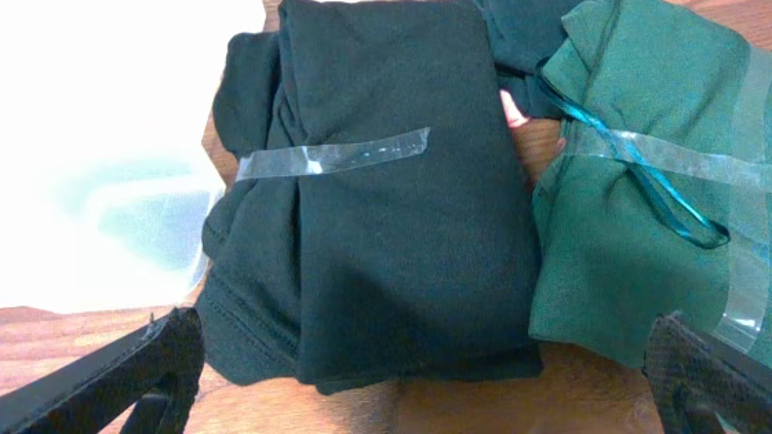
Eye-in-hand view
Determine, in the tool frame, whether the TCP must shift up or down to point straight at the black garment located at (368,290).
down
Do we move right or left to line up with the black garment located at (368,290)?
left
